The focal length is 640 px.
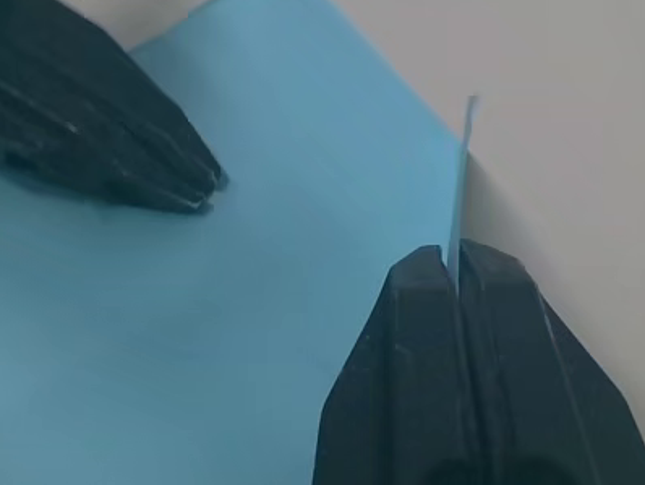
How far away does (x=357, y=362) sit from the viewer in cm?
7.2

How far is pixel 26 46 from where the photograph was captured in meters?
0.13

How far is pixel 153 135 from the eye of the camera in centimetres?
12.6

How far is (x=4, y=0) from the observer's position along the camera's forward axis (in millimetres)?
130

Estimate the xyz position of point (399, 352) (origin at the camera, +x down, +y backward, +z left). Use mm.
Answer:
(12, -68, -8)

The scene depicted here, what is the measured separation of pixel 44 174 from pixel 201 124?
3.2cm

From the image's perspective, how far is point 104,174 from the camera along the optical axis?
4.93 inches

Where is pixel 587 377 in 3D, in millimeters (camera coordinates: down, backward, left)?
(14, -65, -28)

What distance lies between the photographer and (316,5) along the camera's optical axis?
168 millimetres

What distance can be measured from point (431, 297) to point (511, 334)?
0.01m

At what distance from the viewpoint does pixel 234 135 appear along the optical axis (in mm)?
136

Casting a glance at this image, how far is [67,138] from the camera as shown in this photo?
12.3cm

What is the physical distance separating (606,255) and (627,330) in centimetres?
1.6

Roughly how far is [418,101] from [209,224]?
5.8cm

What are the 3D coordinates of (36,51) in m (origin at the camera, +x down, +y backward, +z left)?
(-0.037, -0.127, 0.055)

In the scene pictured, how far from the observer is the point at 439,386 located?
0.209 ft
